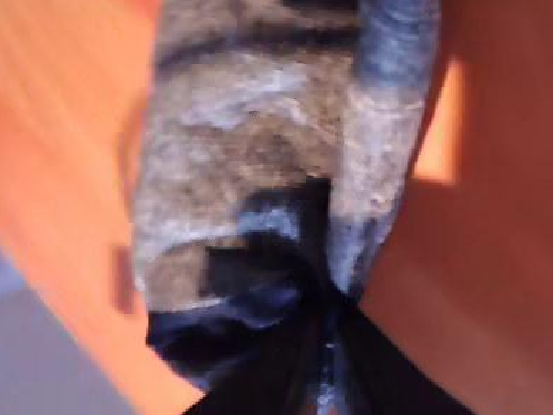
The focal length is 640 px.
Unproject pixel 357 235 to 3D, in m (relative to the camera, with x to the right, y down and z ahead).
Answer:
(0.014, 0.005, 0.113)

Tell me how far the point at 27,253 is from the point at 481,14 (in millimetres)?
139

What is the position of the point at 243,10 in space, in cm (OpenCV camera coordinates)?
(-0.6, -3.4, 11.1)

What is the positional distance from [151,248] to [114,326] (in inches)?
2.15

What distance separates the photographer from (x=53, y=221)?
0.176 metres

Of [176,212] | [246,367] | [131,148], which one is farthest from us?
[131,148]

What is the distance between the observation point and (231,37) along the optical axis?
0.369 feet

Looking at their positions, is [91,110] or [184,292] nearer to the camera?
[184,292]

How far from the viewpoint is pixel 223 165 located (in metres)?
0.117

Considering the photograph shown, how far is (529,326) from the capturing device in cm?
11.3

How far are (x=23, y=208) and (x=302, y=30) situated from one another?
108 millimetres

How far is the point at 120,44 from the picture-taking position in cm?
15.0

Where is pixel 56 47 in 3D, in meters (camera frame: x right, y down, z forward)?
(-0.054, -0.040, 0.161)

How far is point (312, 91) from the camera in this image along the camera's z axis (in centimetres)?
11.0

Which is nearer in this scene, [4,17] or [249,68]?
[249,68]

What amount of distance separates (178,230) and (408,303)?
1.82 inches

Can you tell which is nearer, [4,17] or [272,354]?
[272,354]

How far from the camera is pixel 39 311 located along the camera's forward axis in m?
0.190

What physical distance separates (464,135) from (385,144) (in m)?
0.016

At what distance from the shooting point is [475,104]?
109mm

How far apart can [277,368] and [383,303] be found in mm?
36

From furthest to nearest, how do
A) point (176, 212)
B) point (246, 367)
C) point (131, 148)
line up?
point (131, 148) > point (176, 212) > point (246, 367)

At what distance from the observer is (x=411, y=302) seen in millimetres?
124
